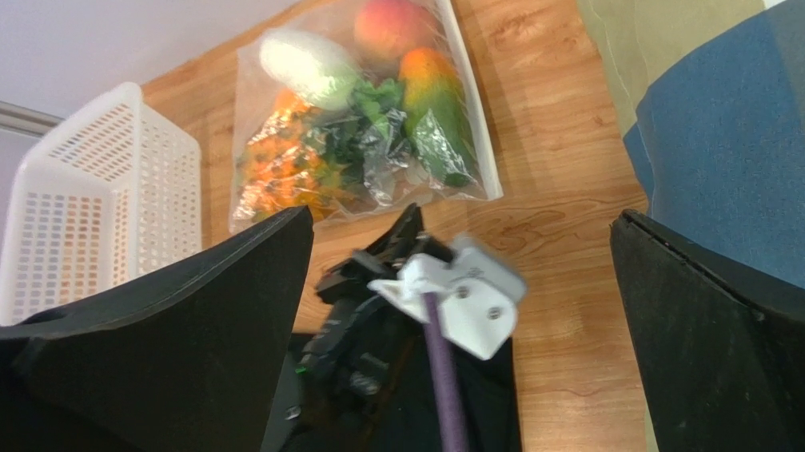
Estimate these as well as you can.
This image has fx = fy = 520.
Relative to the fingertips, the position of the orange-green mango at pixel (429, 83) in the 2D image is higher.
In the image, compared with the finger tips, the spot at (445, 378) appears lower.
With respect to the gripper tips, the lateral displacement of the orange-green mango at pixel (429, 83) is 2.4 cm to the left.
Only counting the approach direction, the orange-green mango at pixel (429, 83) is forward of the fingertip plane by 22.9 cm.
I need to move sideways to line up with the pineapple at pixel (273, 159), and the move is 15.7 cm to the left.
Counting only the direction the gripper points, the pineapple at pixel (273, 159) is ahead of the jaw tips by 19.5 cm.
